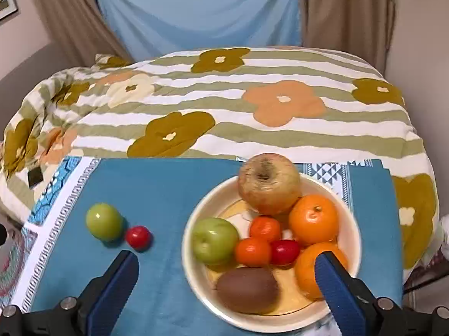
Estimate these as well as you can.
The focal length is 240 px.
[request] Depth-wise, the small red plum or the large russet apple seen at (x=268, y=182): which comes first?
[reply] the large russet apple
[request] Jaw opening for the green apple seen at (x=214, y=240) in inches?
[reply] 2.0 inches
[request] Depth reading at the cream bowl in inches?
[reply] 9.5 inches
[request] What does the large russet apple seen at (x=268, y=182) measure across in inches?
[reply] 2.8 inches
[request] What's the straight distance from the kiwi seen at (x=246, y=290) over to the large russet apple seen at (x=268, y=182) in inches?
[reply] 4.4 inches
